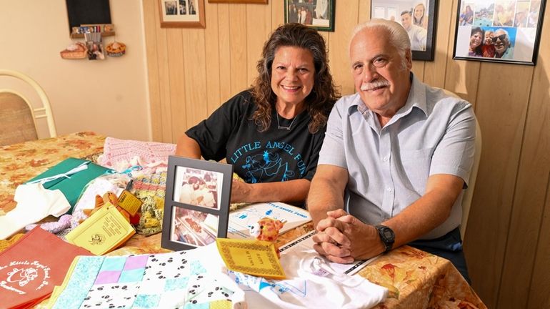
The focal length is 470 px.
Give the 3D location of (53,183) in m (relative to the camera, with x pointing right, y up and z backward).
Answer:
(-0.73, -0.09, -1.55)

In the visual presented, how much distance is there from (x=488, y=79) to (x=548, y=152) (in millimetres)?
341

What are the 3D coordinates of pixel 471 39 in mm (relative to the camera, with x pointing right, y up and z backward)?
(745, 436, -1796)

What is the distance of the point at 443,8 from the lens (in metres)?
1.85

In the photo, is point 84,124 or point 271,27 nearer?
point 271,27

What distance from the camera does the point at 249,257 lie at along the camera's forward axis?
1.02 m

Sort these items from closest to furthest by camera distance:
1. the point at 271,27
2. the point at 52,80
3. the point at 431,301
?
the point at 431,301
the point at 271,27
the point at 52,80

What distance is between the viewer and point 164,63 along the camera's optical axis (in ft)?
10.7

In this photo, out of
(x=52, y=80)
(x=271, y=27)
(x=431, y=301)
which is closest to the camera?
(x=431, y=301)

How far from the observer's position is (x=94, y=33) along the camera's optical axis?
3.13m

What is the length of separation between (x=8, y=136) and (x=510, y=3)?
7.68 ft

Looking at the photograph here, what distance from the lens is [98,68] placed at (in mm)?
3270

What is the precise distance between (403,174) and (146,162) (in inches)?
38.7

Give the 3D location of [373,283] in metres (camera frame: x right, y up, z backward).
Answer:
(0.21, -0.27, -1.00)

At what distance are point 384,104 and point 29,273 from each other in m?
1.07

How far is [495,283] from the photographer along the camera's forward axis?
1.96m

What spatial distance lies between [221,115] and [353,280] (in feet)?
3.45

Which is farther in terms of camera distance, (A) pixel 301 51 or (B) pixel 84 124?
(B) pixel 84 124

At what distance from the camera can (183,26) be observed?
3.01m

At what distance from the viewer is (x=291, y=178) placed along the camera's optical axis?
177cm

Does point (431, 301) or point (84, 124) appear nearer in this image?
point (431, 301)

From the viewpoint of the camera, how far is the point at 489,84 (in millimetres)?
1792

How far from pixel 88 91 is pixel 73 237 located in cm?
230
